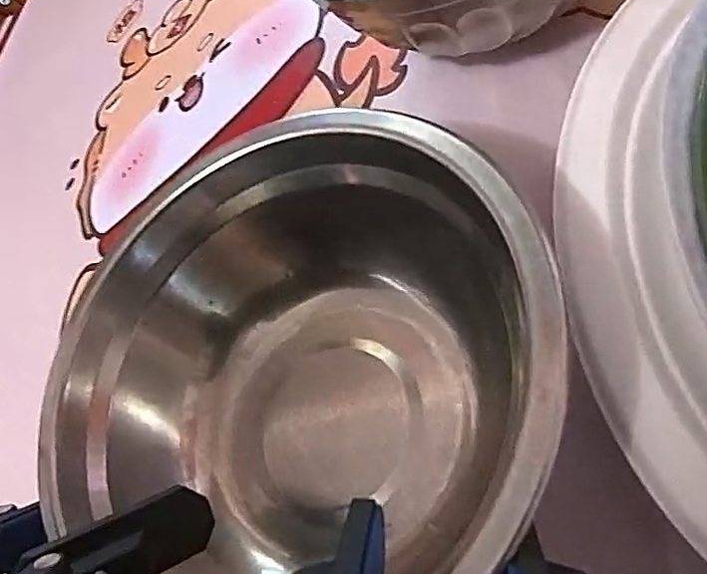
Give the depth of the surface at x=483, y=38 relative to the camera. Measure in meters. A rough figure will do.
0.17 m.
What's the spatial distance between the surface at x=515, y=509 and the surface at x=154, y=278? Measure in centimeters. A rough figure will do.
14 cm.
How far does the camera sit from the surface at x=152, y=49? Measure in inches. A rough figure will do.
14 in.
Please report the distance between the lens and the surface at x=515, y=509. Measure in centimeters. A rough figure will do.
10 cm.
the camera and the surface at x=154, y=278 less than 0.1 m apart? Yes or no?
No.
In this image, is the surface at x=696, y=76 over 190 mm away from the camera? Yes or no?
No.
